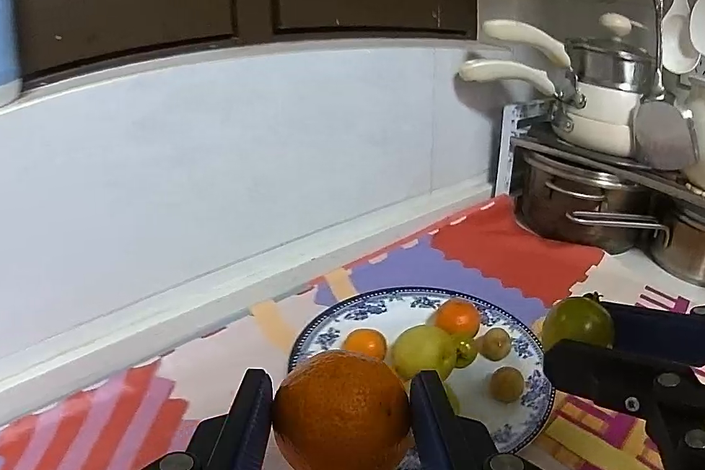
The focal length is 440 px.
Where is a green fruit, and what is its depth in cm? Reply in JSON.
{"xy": [423, 346], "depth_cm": 32.5}
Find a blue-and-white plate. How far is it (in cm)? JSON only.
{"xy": [391, 311], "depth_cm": 42.4}
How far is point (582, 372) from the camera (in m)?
0.117
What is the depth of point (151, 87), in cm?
29.2
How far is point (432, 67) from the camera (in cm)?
47.2
